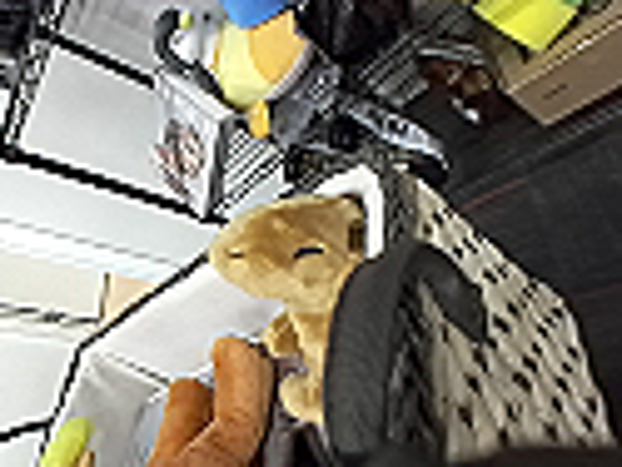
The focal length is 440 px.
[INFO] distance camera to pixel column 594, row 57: 0.7 m
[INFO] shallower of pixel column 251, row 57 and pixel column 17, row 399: pixel column 251, row 57
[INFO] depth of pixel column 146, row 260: 1.9 m
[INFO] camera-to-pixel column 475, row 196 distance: 1.1 m
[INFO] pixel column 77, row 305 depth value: 3.0 m
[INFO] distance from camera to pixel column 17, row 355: 2.6 m
